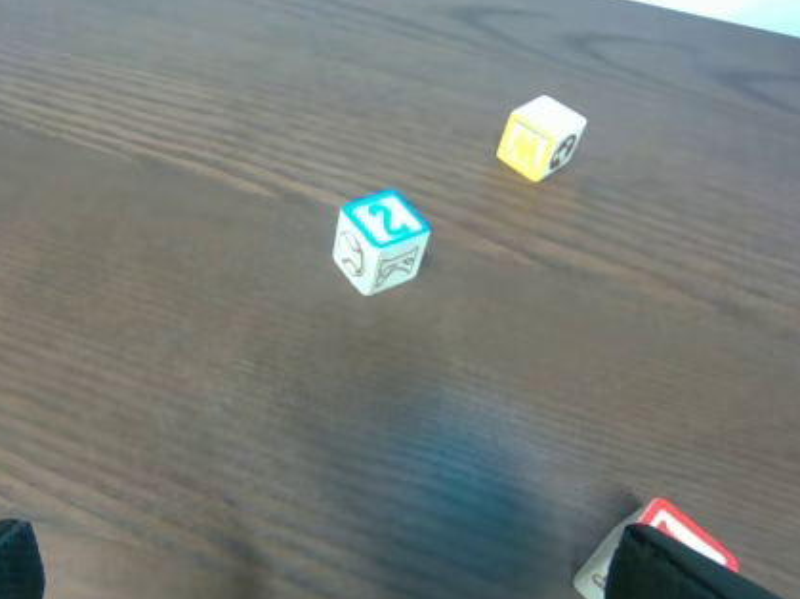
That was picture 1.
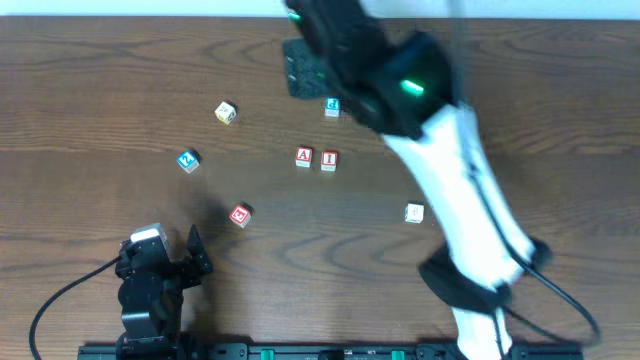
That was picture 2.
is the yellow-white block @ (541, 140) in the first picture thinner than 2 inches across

yes

